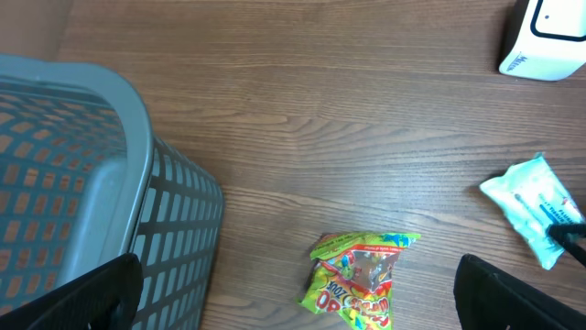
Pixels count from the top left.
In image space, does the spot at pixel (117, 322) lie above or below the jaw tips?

The spot at pixel (117, 322) appears below the jaw tips in the image.

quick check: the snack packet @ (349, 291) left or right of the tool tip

Right!

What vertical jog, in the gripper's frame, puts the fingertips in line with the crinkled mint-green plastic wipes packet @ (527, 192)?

The gripper should go 122 millimetres down.

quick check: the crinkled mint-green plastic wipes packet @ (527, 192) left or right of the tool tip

Right!

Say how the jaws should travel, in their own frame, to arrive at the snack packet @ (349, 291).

It's 72 millimetres right, 245 millimetres down and 204 millimetres forward in the gripper's frame.

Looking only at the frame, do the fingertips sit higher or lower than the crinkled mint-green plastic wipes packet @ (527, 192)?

The fingertips are lower in the frame.

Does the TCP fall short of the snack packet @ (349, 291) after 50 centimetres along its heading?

Nope.

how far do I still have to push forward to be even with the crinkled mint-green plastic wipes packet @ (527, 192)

251 millimetres ahead.

